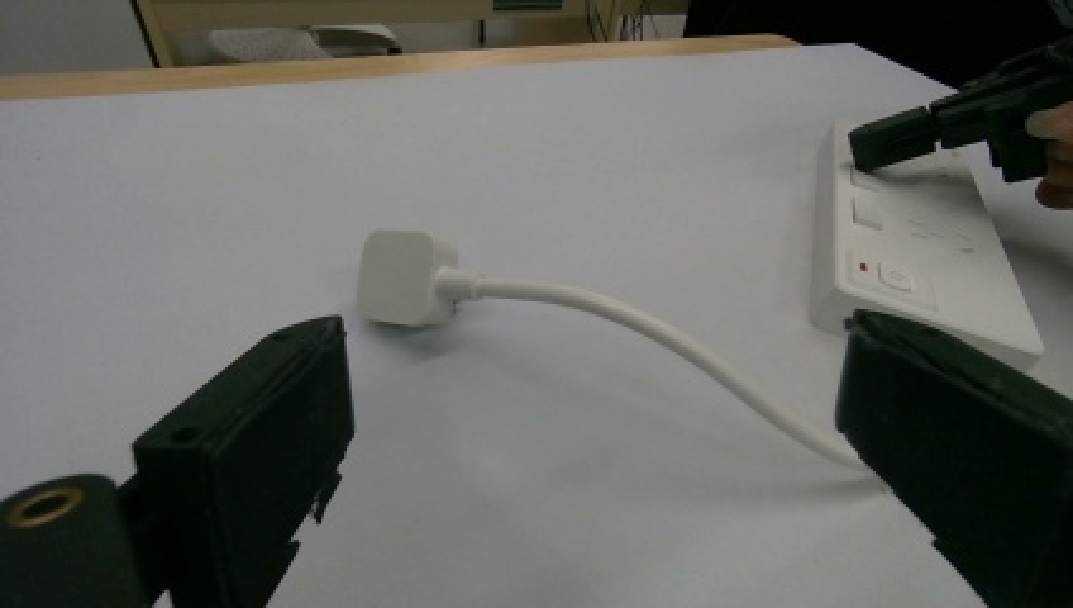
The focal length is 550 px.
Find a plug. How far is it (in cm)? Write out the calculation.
Location: (408, 257)
Opposite edges: (404, 325), (409, 232)
Span in the image = sqrt((409 - 404)^2 + (325 - 232)^2) = 93 px
Real span: about 3.5 cm
Depth = focal length * real span / span in the image = 550 * 3.5 / 93 = 20.7 cm
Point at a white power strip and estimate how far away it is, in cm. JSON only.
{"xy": [909, 259], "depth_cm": 26.3}
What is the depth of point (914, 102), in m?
0.500
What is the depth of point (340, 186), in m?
0.295
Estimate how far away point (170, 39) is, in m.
1.198
